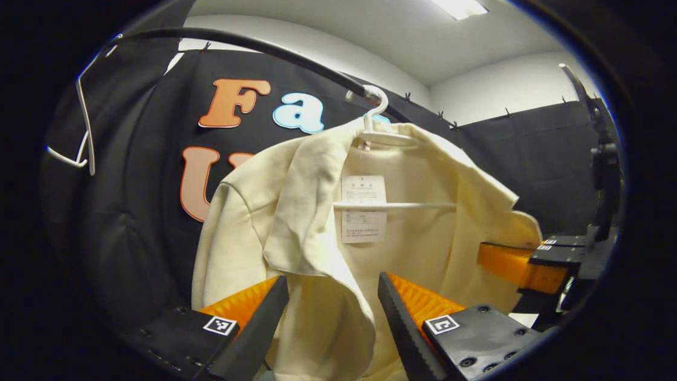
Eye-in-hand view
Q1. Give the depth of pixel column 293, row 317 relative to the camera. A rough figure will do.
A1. 18 centimeters.

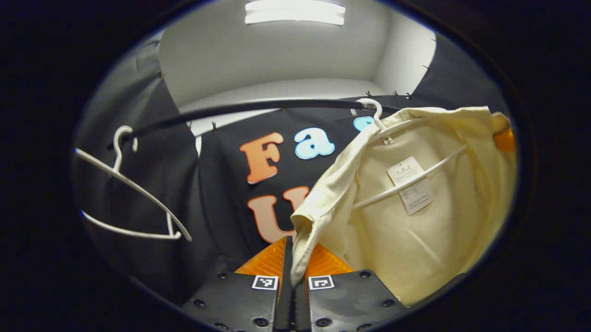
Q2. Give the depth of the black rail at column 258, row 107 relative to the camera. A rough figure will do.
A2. 21 centimeters.

